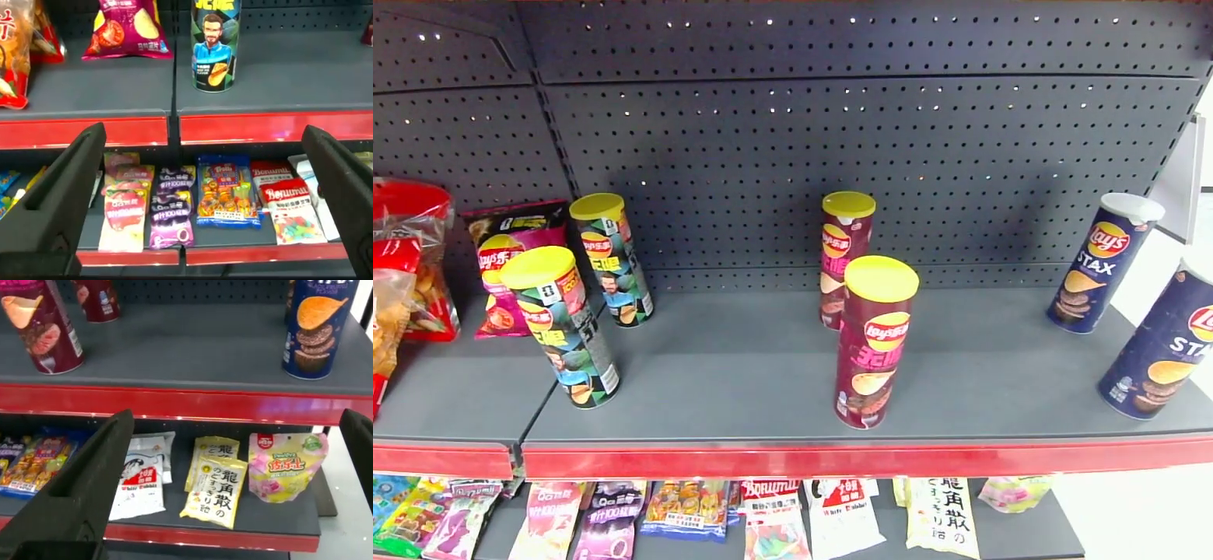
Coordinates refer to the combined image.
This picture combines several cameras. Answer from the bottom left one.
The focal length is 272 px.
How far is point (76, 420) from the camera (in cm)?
84.9
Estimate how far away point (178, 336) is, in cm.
45.5
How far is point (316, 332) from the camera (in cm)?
31.0
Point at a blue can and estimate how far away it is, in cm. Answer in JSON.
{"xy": [319, 325], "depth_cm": 30.4}
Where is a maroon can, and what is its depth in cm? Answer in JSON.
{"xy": [39, 321], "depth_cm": 32.2}
